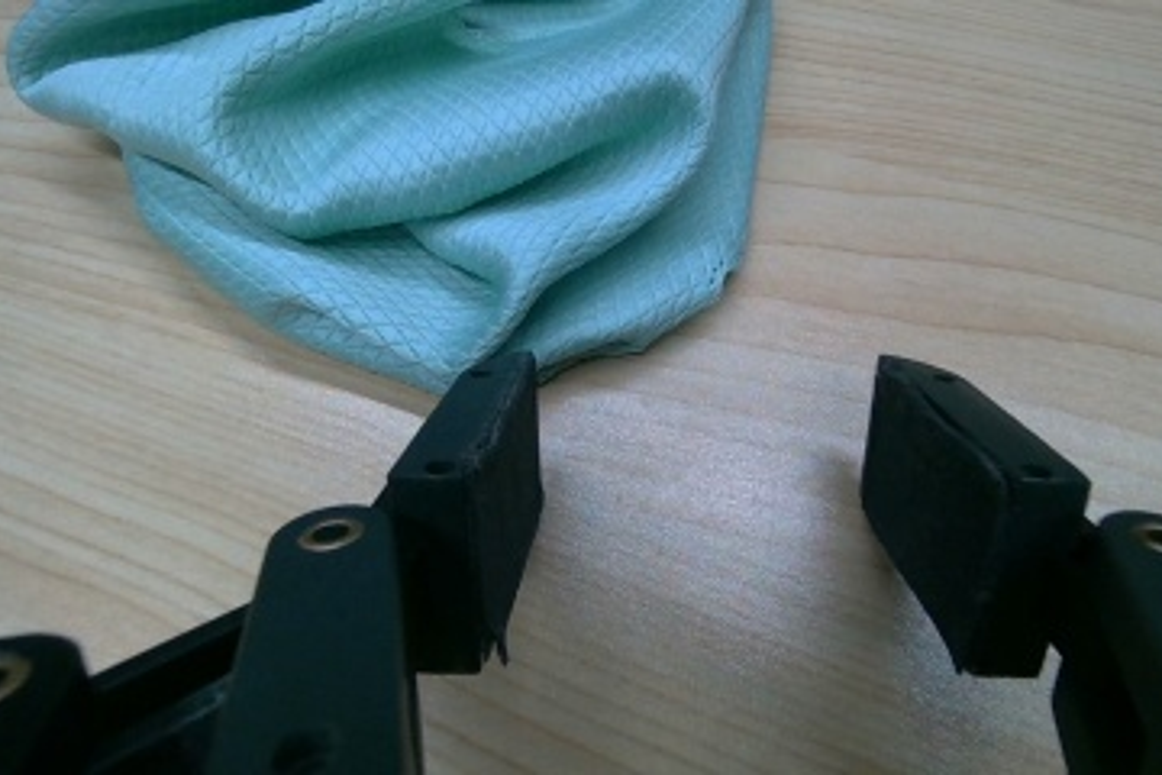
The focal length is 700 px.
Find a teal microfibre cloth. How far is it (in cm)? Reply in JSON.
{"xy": [440, 172], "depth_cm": 11.3}
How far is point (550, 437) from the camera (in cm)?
11.3
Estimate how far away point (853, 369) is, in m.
0.119
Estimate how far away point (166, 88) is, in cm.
11.6
